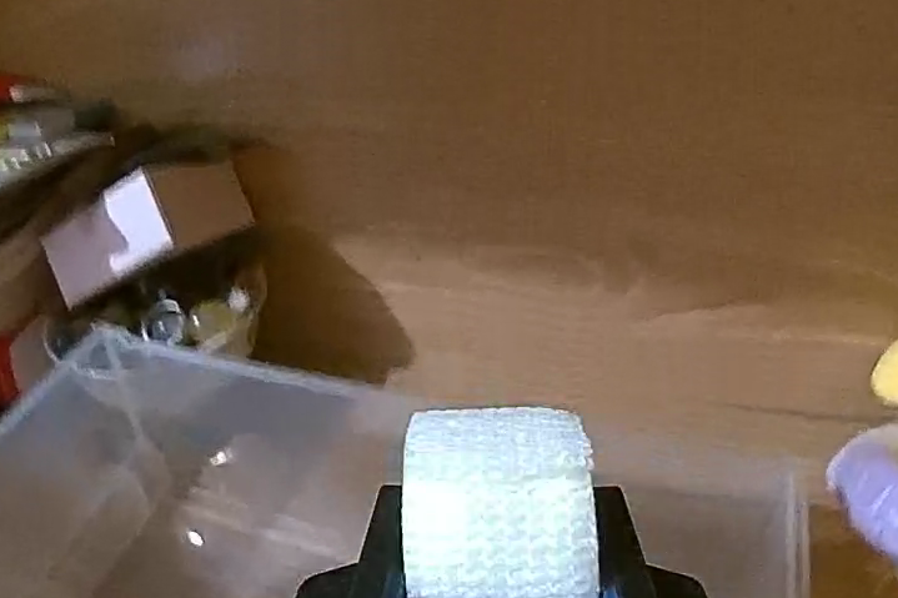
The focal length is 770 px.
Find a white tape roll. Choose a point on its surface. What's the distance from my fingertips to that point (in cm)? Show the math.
Where the fingertips would meet: pixel (497, 537), depth ≈ 12.9 cm
White tape roll: pixel (495, 483), depth ≈ 10.1 cm
Ahead = object depth - fingertip depth = 10.1 - 12.9 = -2.8 cm
Right of the fingertips ≈ -0.1 cm
Down from the fingertips ≈ -1.5 cm
Distance = sqrt(ahead^2 + right^2 + down^2) = sqrt((-2.8)^2 + (-0.1)^2 + (-1.5)^2) = 3.2 cm
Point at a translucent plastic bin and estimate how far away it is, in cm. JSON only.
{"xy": [148, 511], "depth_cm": 29.5}
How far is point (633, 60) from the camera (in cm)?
28.4
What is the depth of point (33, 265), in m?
0.312
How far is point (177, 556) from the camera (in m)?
0.281
